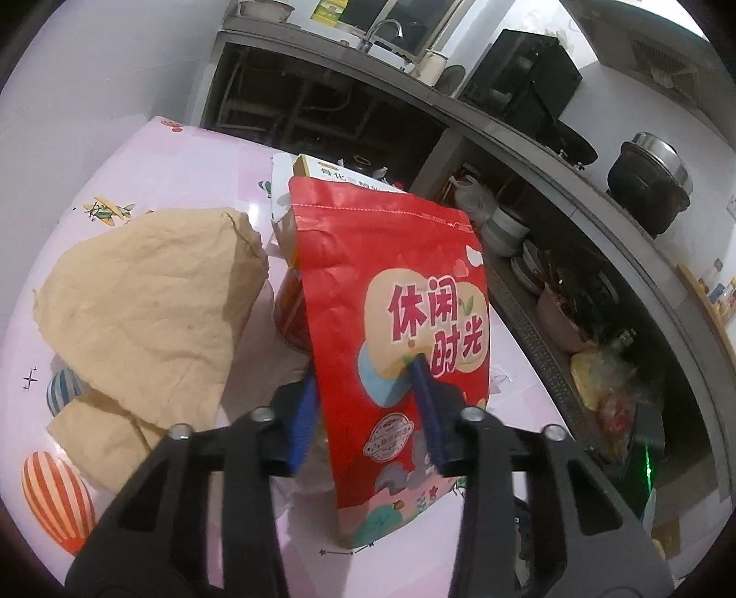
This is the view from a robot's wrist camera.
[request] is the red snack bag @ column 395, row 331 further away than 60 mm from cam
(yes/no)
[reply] Yes
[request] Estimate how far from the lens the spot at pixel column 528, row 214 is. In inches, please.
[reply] Approximately 46.6 in
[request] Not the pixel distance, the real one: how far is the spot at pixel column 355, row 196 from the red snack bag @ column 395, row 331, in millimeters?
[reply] Approximately 63 mm
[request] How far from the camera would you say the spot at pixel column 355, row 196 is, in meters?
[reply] Approximately 0.123 m
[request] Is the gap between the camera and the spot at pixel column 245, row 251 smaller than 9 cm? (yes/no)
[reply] No
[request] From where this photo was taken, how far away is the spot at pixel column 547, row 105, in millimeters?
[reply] Approximately 647 mm
